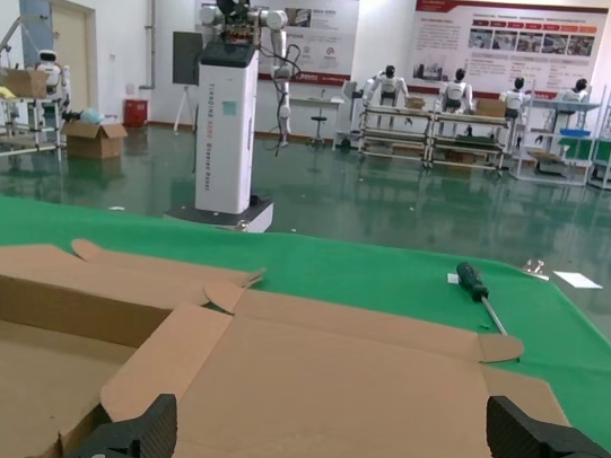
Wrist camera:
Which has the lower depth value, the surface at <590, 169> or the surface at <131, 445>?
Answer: The surface at <131, 445>
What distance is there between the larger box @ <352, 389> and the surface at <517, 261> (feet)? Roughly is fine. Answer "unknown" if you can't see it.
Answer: 10ft
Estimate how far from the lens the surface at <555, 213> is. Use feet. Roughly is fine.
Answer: 14ft
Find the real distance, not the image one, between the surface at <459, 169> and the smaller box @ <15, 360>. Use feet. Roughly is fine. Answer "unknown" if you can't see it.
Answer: 20ft
